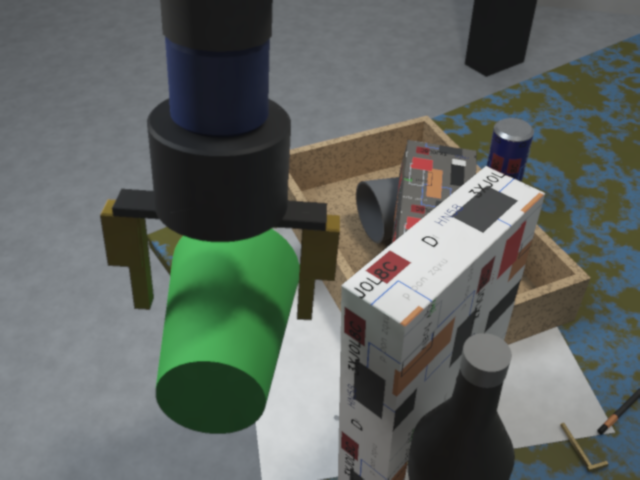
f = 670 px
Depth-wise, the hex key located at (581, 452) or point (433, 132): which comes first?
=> hex key located at (581, 452)
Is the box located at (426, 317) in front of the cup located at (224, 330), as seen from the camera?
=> nope
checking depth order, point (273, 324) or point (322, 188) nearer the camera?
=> point (273, 324)
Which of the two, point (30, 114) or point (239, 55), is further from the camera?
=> point (30, 114)
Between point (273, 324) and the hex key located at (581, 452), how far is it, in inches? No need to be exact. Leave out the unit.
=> 18
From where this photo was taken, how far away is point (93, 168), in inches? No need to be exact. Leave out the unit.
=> 98
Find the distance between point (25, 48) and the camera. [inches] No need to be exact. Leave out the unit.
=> 125
